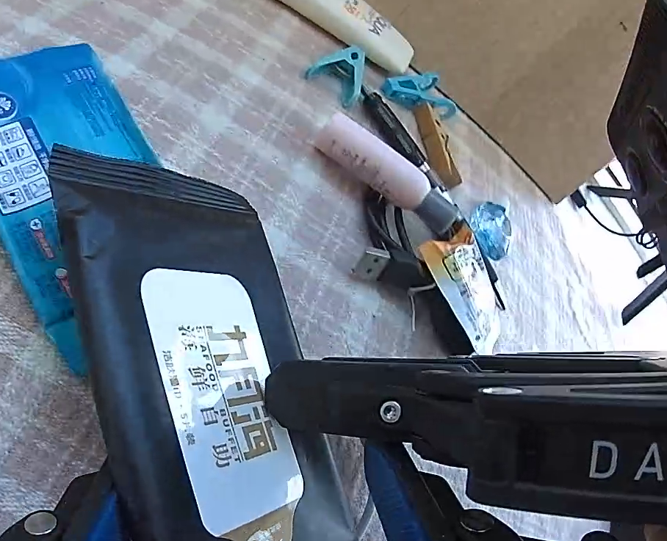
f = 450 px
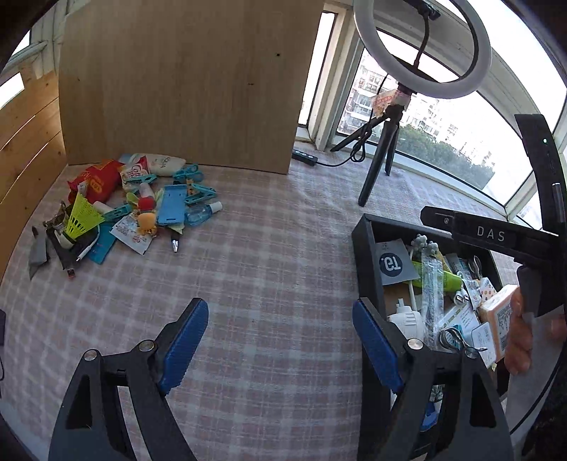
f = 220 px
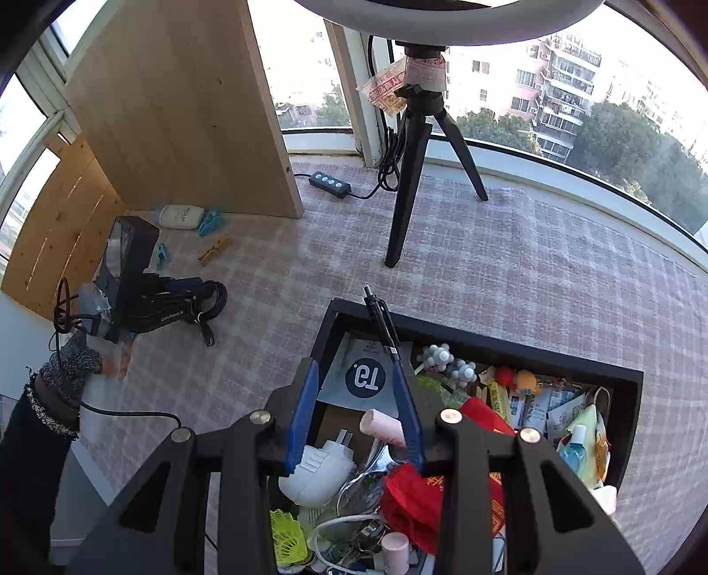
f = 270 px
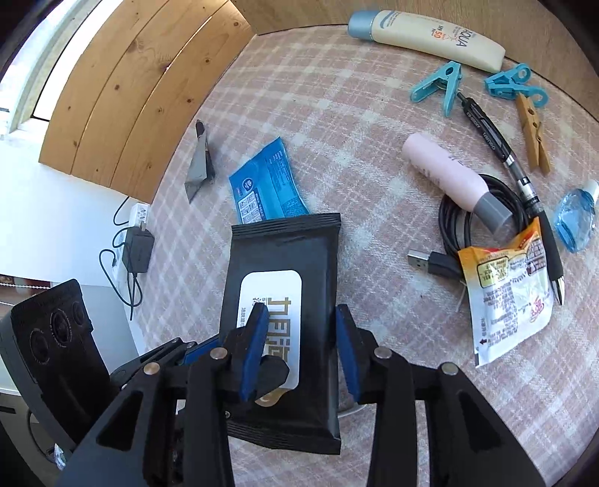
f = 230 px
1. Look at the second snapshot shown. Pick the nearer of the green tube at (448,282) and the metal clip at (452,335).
The metal clip
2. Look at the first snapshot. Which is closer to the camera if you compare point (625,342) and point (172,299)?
Point (172,299)
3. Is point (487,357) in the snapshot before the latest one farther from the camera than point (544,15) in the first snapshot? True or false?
False
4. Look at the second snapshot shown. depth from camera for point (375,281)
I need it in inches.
About 9.3 inches
